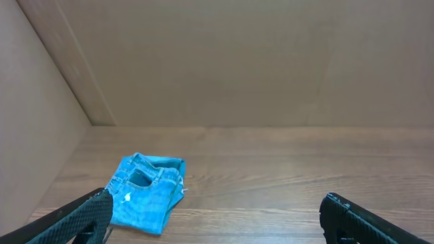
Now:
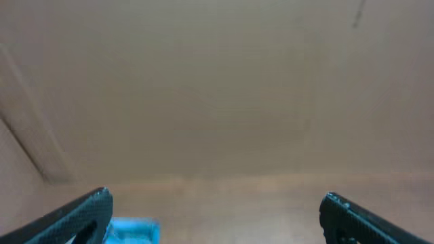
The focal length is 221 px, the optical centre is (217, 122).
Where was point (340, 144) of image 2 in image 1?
[351, 101]
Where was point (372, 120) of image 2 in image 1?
[386, 80]
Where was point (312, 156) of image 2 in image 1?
[323, 112]
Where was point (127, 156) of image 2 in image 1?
[158, 105]
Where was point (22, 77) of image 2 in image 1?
[72, 33]
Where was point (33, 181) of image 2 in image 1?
[83, 122]
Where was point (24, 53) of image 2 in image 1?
[72, 11]
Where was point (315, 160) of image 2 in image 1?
[326, 116]
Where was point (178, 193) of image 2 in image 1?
[200, 138]
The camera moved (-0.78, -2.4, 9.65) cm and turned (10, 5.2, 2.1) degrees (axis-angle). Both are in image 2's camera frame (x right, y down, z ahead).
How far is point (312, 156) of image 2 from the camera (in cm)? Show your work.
Match in image 1: (323, 112)
Lens distortion: small
Without the rotation = (323, 112) rotated by (-10, -5.2, -2.1) degrees = (300, 147)
Shift in x = 300 - 312 = -12 px
Pixels from centre = 300 - 217 = 83 px
Depth = (focal length * move right - pixels from centre * move ahead) / shift = (221 * (-0.78) - 83 * 9.65) / (-12) = (-172.38 - 800.95) / (-12) = -973.33 / (-12) = 81.1 cm
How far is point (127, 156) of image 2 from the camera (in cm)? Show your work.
Match in image 1: (158, 105)
Lens distortion: small
Without the rotation = (158, 105) rotated by (-10, -5.2, -2.1) degrees = (136, 146)
Shift in y = 146 - 156 = -10 px
Pixels from centre = 146 - 122 = 24 px
Depth = (focal length * move down - pixels from centre * move ahead) / shift = (221 * (-2.4) - 24 * 9.65) / (-10) = (-530.4 - 231.6) / (-10) = -762 / (-10) = 76.2 cm
